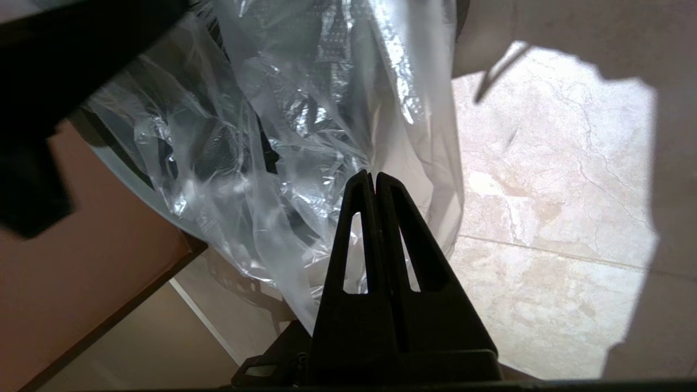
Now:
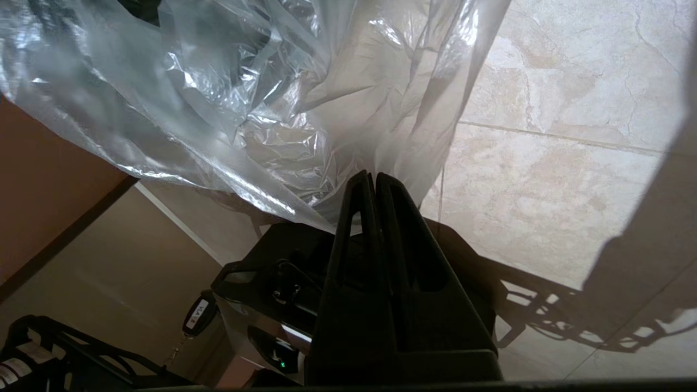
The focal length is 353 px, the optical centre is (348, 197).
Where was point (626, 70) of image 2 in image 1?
[582, 200]
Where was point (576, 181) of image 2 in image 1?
[563, 288]
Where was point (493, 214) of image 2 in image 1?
[496, 317]
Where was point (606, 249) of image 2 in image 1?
[609, 355]
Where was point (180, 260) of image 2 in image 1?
[197, 355]
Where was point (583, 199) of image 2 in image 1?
[573, 305]
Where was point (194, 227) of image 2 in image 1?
[215, 321]
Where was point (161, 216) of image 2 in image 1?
[186, 309]
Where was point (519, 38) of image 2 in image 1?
[496, 174]
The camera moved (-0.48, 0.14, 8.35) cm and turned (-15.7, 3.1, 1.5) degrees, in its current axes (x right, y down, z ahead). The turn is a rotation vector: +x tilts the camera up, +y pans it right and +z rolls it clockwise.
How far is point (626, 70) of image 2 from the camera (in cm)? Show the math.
Match in image 1: (582, 200)
Lens distortion: small
Corrected for the turn = (582, 200) rotated by (15.7, -3.1, -1.5) degrees = (562, 97)
Disparity in x = 562 - 626 = -64 px
Pixels from centre = 562 - 348 = 214 px
Depth = (focal length × move right - pixels from centre × move ahead) / disparity = (353 × (-0.48) - 214 × 8.35) / (-64) = (-169.44 - 1786.9) / (-64) = -1956.34 / (-64) = 30.6 cm
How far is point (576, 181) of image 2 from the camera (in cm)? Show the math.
Match in image 1: (563, 288)
Lens distortion: small
Corrected for the turn = (563, 288) rotated by (15.7, -3.1, -1.5) degrees = (533, 183)
Disparity in x = 533 - 576 = -43 px
Pixels from centre = 533 - 348 = 185 px
Depth = (focal length × move right - pixels from centre × move ahead) / disparity = (353 × (-0.48) - 185 × 8.35) / (-43) = (-169.44 - 1544.75) / (-43) = -1714.19 / (-43) = 39.9 cm
